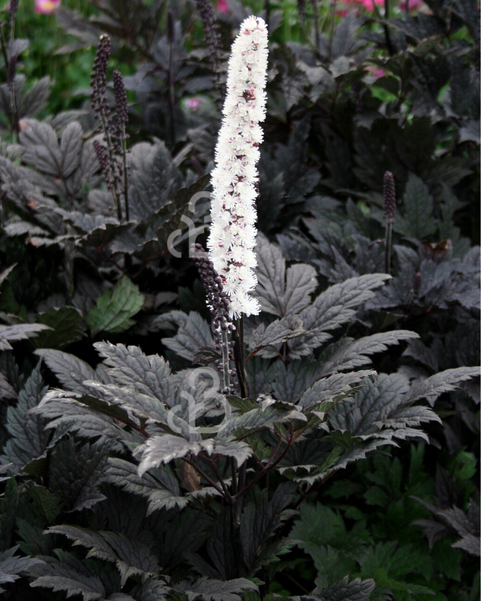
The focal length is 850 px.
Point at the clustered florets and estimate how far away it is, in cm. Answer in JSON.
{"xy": [239, 169], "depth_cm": 69.3}
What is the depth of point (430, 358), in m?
0.96
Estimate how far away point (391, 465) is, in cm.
100.9
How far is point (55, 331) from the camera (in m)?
0.94
